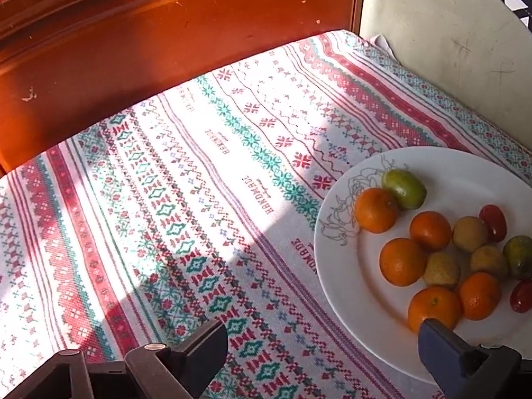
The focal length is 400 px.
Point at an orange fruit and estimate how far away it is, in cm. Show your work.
Position in the image: (401, 257)
Edges: (387, 242), (415, 280)
Size in pixels = sqrt((415 - 387)**2 + (280 - 242)**2) = 47 px
True size ~ 3.0 cm
Distance from the camera = focal length * true size / size in pixels = 400 * 3.0 / 47 = 25.5 cm
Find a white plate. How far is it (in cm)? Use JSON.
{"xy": [462, 183], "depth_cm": 31.2}
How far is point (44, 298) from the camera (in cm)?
23.3
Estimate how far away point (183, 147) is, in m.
0.318
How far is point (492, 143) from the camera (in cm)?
33.7
